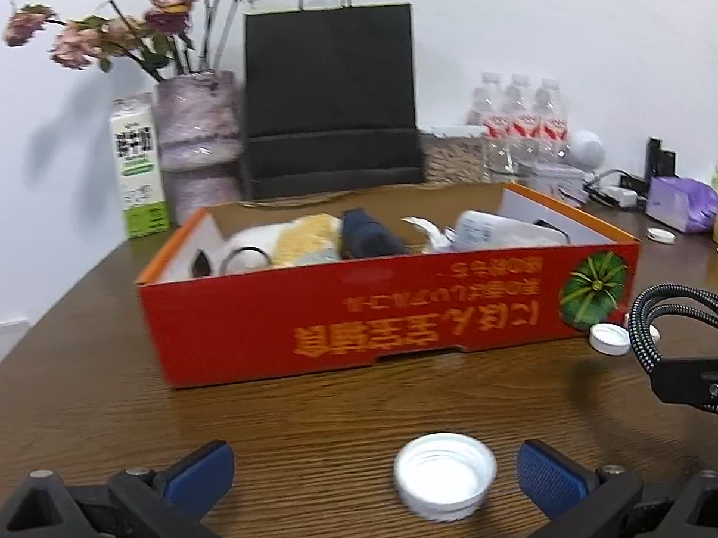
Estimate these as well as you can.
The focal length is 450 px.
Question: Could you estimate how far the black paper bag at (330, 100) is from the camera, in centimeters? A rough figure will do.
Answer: 59 cm

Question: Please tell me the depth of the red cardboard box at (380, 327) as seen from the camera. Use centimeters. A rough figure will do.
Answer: 26 cm

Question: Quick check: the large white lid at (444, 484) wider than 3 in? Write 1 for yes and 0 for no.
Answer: 0

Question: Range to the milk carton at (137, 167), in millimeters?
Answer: 594 mm

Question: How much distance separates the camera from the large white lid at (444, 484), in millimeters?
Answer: 174 mm

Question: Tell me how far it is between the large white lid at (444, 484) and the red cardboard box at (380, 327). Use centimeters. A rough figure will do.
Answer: 11 cm

